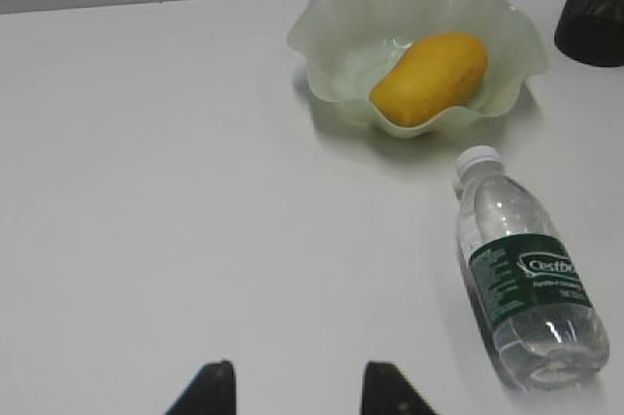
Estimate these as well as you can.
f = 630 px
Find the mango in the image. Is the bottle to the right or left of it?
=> right
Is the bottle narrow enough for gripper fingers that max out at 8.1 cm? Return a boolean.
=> true
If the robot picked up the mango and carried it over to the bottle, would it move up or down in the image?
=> down
